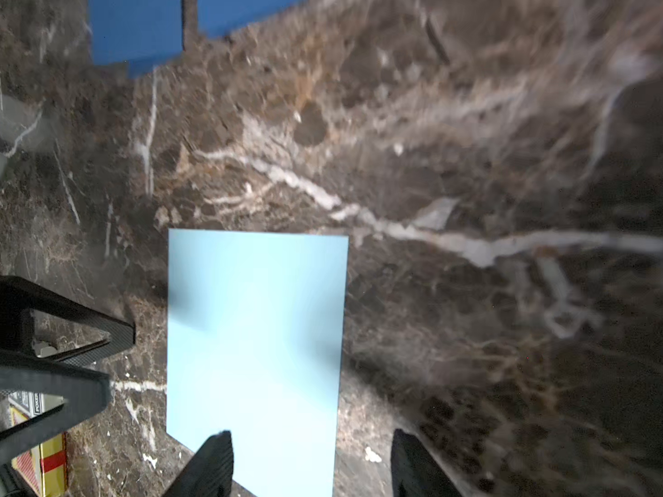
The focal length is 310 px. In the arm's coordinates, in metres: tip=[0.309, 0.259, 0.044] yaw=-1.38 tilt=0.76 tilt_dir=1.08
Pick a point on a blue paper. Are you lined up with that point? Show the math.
Blue paper: at (255, 287)
Going straight down, the gripper lands at: (354, 410)
Gap right in the image ≈ -0.051 m
Gap up in the image ≈ 0.043 m
Image right, in the arm's axes = (cos(yaw), sin(yaw)) = (cos(-1.38), sin(-1.38)) = (0.190, -0.982)
Image up, in the arm's axes = (-sin(yaw), cos(yaw)) = (0.982, 0.190)
Move = gap right · image right + gap up · image up = -0.051 · (0.190, -0.982) + 0.043 · (0.982, 0.190) = (0.033, 0.058) m
Target = tip + move = (0.309, 0.259) + (0.033, 0.058) = (0.342, 0.317) m
Length of the move = √(0.033² + 0.058²) = 0.067 m
Lined up (within 0.02 m)? 0.067 ≥ 0.02, so no
